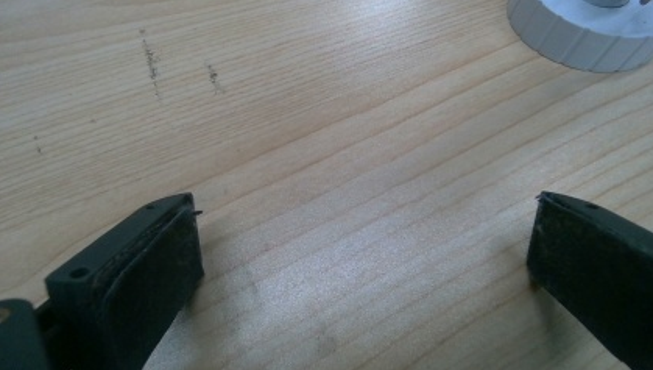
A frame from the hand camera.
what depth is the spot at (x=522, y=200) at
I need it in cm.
10.4 cm
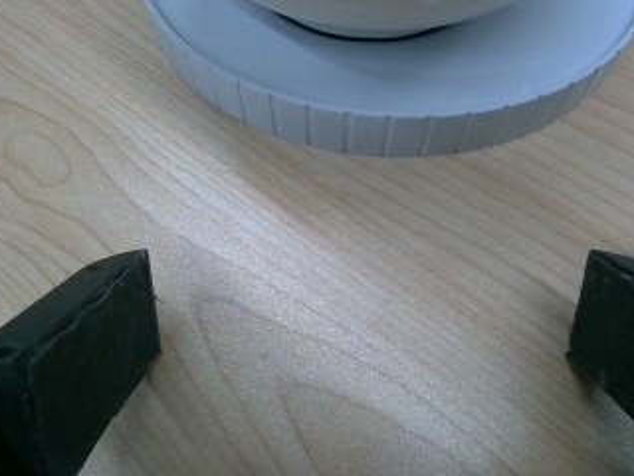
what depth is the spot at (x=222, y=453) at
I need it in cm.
8.5 cm
